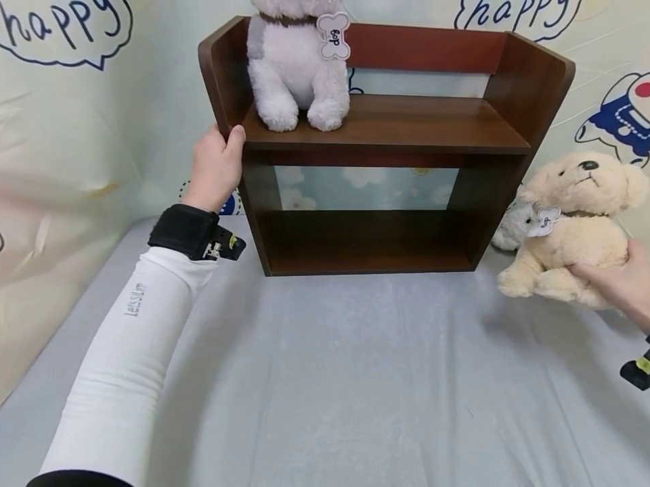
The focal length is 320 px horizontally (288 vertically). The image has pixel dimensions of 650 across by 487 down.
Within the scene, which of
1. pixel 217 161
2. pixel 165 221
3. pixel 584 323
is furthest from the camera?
pixel 584 323

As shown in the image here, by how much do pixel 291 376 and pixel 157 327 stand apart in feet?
0.75

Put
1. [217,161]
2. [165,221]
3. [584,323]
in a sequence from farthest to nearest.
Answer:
[584,323] > [217,161] > [165,221]

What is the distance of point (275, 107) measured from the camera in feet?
1.30

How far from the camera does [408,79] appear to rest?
51.7 centimetres

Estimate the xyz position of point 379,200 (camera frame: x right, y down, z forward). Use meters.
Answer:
(0.127, -0.109, 0.723)

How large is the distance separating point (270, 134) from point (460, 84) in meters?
0.35

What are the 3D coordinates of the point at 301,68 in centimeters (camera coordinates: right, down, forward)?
(-2.6, -22.4, 37.4)

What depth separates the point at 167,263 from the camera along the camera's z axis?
0.33m

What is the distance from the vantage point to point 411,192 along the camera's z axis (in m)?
0.70

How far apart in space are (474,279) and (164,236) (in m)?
0.50

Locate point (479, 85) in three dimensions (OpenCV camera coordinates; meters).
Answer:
(0.265, -0.300, 0.512)

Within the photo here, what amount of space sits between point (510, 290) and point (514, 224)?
274mm

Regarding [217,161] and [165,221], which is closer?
[165,221]

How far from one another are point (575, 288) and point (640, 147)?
0.43m

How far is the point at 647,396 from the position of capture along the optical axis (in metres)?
0.41

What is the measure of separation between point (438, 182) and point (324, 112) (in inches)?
14.64

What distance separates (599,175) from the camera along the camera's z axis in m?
0.33

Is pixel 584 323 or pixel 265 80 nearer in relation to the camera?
pixel 265 80

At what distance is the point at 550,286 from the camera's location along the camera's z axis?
362 millimetres

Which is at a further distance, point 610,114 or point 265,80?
point 610,114

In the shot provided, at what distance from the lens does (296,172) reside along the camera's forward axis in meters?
0.68

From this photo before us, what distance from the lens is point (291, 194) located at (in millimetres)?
720
